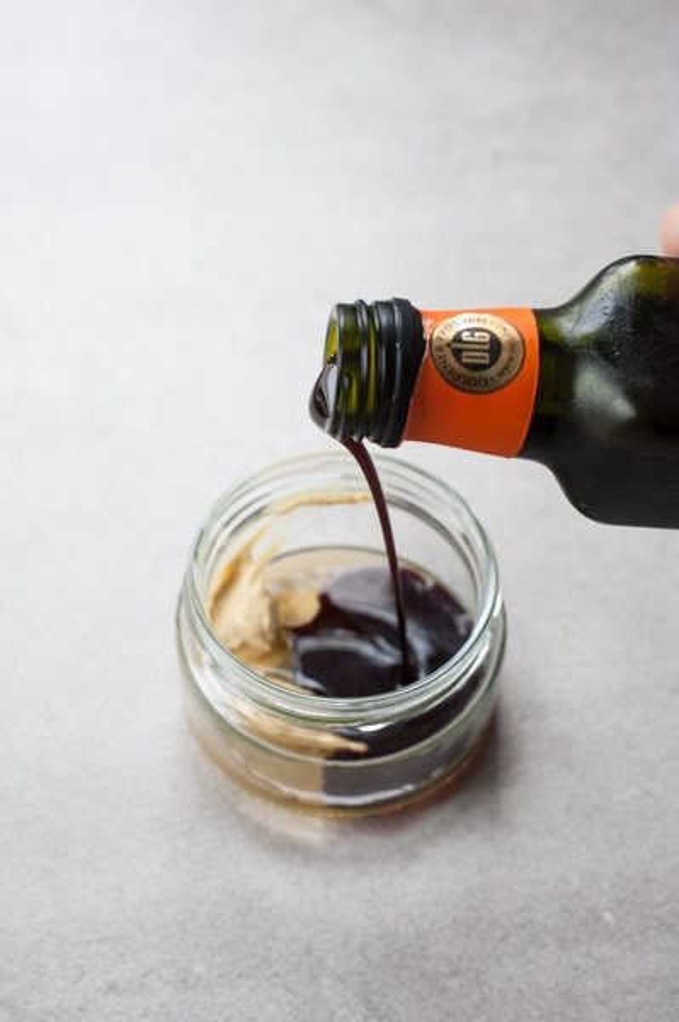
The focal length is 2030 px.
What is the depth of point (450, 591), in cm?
49.5
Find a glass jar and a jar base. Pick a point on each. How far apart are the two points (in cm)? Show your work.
Glass jar: at (320, 724), depth: about 43.9 cm
Jar base: at (330, 809), depth: about 46.6 cm
Difference across the image: about 2.3 cm
Depth difference = 46.6 - 43.9 = 2.7 cm
Distance = sqrt(difference across the image^2 + depth difference^2) = sqrt(2.3^2 + 2.7^2) = 3.5 cm
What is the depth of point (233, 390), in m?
0.549
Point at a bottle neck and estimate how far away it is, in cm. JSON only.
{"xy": [548, 380], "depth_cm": 41.3}
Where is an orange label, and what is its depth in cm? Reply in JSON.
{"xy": [477, 380], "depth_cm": 40.0}
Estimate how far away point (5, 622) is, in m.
0.498
